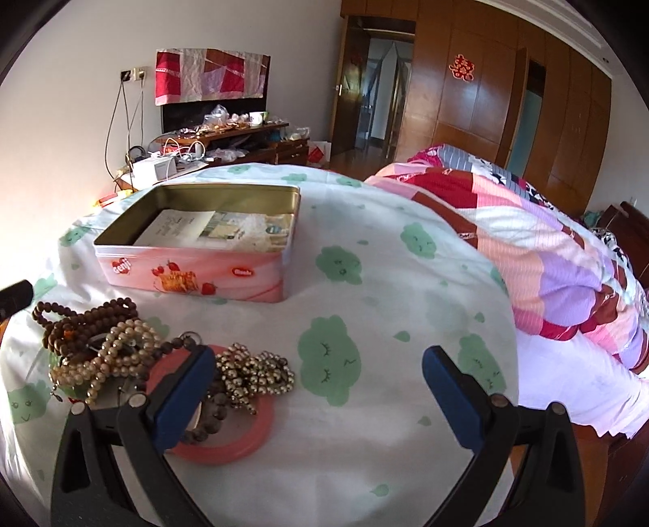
[request] From this vantage point, how far off is the metallic beads near 256,371? It may not be in the frame, in which case answer "n/a".
[reply] ~13.8cm
[request] Which one's nearer, point 420,246 or point 523,233?
[reply] Point 420,246
